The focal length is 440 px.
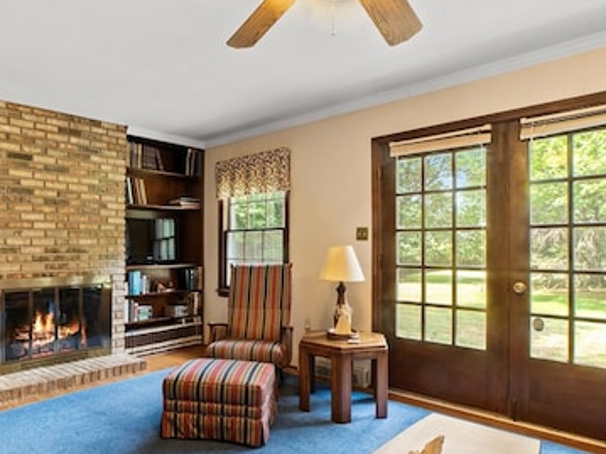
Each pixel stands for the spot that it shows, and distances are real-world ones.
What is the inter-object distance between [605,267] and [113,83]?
11.7 feet

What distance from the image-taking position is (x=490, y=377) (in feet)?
10.9

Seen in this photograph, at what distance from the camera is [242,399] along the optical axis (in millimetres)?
2624

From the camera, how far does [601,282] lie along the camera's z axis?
9.74 feet

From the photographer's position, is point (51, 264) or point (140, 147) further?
point (140, 147)

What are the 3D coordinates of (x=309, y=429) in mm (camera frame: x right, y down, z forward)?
(22, 1354, 2952)

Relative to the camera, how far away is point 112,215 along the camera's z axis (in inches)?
170

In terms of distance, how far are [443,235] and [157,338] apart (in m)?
3.26

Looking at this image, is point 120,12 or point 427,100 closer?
point 120,12

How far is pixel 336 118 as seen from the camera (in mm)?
4104

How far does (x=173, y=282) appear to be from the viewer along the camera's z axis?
206 inches

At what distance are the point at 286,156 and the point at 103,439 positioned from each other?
9.63ft

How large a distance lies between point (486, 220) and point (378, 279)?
0.94m

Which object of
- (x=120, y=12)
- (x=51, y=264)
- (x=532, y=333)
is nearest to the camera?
(x=120, y=12)

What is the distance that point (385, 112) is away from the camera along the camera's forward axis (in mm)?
3822

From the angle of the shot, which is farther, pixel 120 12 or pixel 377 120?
pixel 377 120

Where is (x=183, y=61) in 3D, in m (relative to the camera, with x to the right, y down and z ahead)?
(-0.84, -1.13, 2.94)

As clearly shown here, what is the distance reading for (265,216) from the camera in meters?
4.67

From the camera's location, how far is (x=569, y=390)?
303 cm

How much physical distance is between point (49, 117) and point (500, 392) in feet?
14.2

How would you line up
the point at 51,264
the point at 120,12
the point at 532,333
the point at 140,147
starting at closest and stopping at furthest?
the point at 120,12
the point at 532,333
the point at 51,264
the point at 140,147

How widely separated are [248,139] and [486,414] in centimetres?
333

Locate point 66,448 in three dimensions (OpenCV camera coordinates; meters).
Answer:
(-1.44, 1.35, 2.48)
